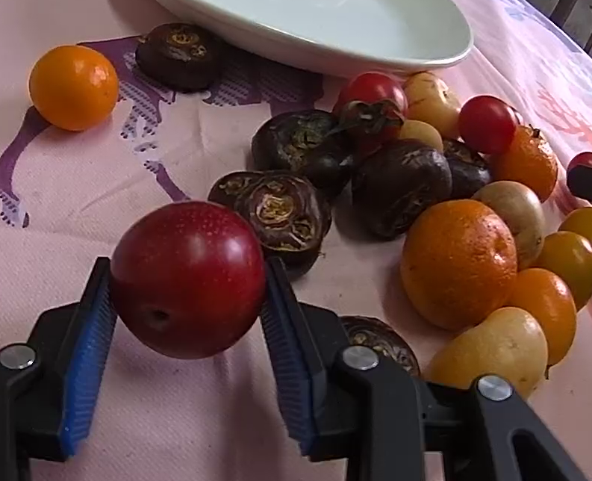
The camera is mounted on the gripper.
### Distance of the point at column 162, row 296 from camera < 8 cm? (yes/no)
No.

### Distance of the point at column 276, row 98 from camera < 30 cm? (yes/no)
Yes.

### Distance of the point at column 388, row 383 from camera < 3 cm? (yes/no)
No.

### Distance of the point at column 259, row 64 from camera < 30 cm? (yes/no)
Yes.

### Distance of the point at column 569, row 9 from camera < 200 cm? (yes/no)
Yes.

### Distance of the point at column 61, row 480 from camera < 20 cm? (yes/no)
Yes.

